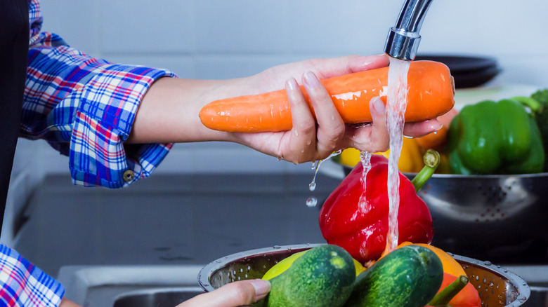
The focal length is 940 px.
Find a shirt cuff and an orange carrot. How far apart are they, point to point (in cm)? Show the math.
Shirt cuff: pixel (112, 129), depth ≈ 81.3 cm
Orange carrot: pixel (343, 97), depth ≈ 71.2 cm
Gap across the image ≈ 19.4 cm
Depth gap = 81.3 − 71.2 = 10.1 cm
Total distance = √(gap across the image² + depth gap²) = √(19.4² + 10.1²) = 21.9 cm
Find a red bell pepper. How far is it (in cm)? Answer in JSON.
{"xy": [376, 219], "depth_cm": 70.9}
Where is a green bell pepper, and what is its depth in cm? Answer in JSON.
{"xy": [495, 139], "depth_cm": 87.0}
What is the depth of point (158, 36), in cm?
119.8
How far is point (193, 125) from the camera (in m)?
0.803
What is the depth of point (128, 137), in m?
0.821
